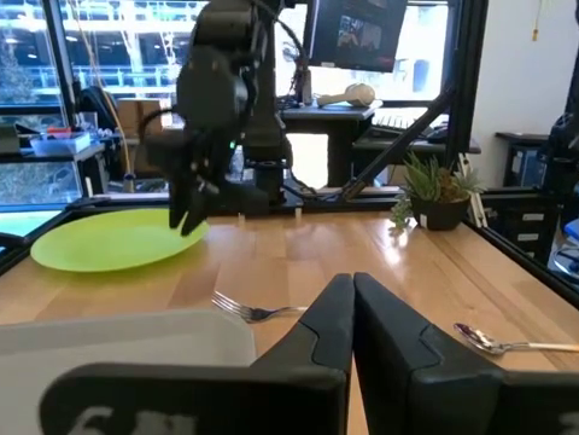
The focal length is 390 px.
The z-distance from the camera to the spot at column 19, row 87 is 309 cm.
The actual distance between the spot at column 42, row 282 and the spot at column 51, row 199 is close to 344 cm.
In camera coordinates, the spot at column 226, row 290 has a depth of 50 cm.
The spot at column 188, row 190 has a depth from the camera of 47 cm.
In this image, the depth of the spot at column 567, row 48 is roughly 275 cm.
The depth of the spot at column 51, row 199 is 349 cm.
